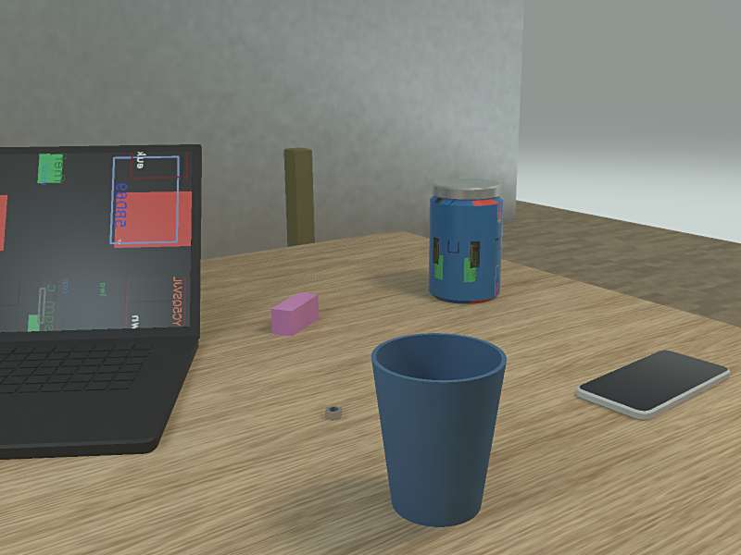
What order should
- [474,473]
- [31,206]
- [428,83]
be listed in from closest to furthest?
[474,473] → [31,206] → [428,83]

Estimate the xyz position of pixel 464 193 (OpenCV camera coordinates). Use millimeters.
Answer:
(108, -96, 889)

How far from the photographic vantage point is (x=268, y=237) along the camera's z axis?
4339 mm

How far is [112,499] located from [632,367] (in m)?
0.458

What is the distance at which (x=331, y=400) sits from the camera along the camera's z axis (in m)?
0.664

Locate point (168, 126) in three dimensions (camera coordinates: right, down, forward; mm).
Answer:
(-983, -735, 3764)

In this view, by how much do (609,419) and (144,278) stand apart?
0.475 m

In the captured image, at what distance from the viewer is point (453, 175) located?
544.2 cm

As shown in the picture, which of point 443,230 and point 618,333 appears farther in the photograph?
point 443,230

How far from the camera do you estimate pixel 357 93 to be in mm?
4633

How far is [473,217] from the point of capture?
0.893 metres

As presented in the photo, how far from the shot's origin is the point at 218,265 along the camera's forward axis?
1.118 m

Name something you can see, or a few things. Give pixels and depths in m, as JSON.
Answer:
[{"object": "nut", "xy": [333, 413], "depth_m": 0.625}, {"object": "cup", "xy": [437, 423], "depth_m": 0.453}]

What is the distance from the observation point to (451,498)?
0.474 metres

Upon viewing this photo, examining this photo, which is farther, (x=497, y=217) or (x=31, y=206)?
(x=497, y=217)

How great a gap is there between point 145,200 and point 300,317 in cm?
20.6

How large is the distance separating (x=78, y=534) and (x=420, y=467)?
21.5cm

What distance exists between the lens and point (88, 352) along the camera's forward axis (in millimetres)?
743
